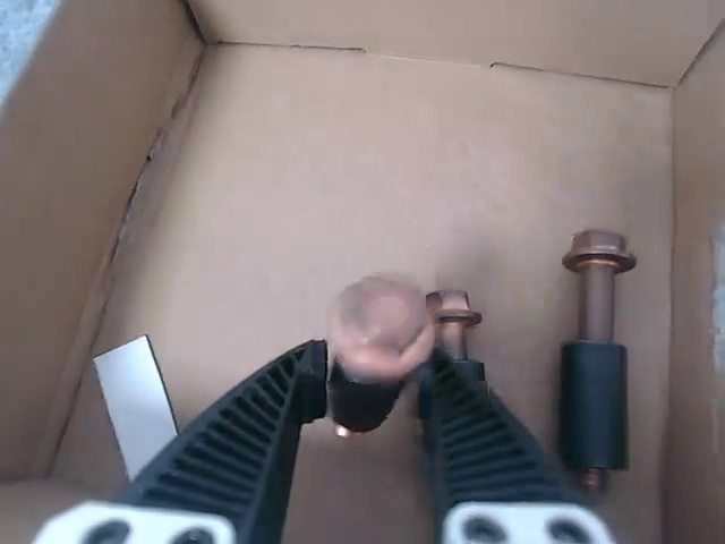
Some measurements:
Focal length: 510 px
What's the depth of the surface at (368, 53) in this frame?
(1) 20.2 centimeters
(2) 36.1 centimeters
(1) 20.2 centimeters
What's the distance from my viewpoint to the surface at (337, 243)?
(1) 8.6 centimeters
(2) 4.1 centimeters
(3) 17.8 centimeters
(3) 17.8 centimeters
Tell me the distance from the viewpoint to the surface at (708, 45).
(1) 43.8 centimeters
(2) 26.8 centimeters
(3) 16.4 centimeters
(3) 16.4 centimeters
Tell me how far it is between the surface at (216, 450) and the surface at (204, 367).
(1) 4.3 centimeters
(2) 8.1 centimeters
(2) 8.1 centimeters
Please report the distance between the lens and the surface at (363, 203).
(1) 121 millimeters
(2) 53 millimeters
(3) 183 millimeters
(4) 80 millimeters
(3) 183 millimeters
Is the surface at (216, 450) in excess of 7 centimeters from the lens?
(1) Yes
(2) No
(1) Yes
